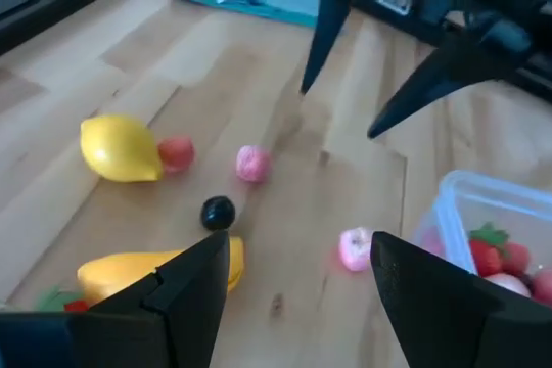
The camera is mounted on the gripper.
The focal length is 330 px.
Prompt: From the camera's own point of view, is the lemon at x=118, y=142 toward its right or left?
Response: Left.

Prompt: Reading across the image the way English is read, which one comes earlier, the strawberry at x=488, y=239 or the lemon?
Response: The lemon.

Prompt: With y measured downward from the top of the image, whose center has the lower y number, the lemon or the strawberry at x=488, y=239?
Response: The lemon.

Prompt: Does the strawberry at x=488, y=239 appear somewhere other than right of the photo's centre?
Response: No.

Prompt: Suppose a haze effect is added that grows stronger toward the top of the picture; which of the lemon or the strawberry at x=488, y=239 looks hazier?
Response: The lemon.

